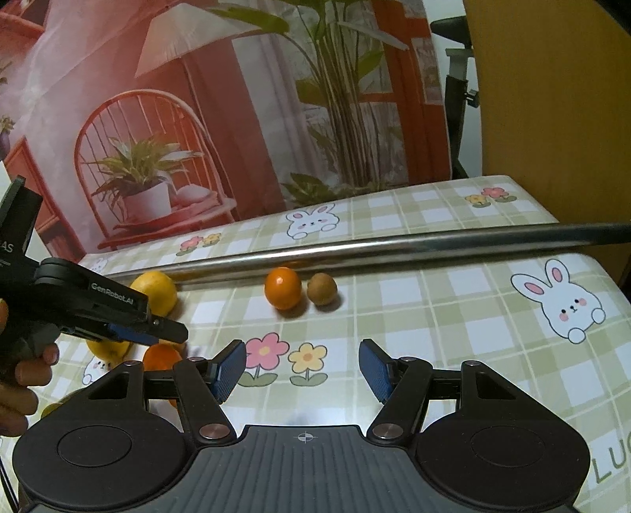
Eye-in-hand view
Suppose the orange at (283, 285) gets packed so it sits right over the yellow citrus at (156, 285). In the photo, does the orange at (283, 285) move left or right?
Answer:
Left
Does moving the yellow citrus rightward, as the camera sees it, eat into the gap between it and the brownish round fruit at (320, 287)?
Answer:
Yes
